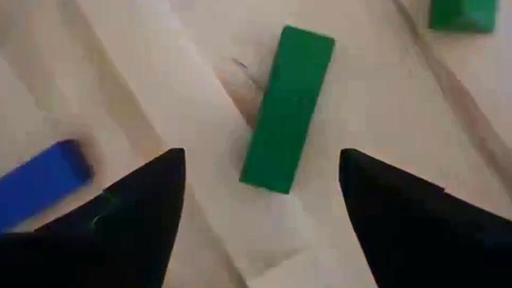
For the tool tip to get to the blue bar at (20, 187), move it 119 mm left, 46 mm down and 53 mm forward.
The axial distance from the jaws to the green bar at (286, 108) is 50 mm.
